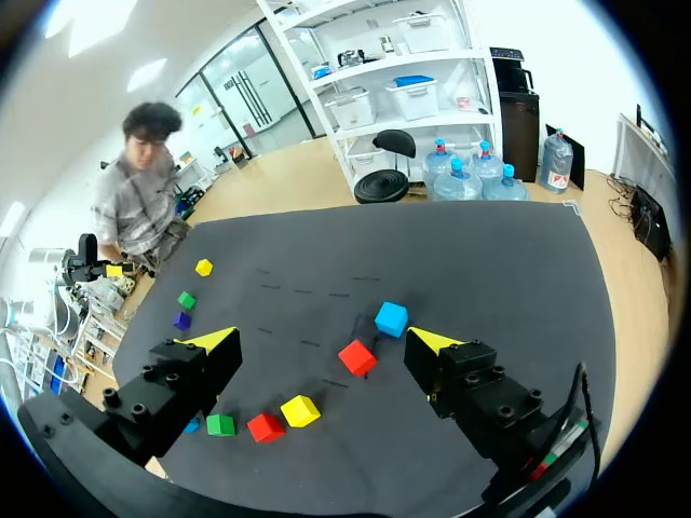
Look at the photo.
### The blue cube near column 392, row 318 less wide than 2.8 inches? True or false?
True

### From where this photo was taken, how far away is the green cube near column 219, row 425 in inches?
8.6 inches

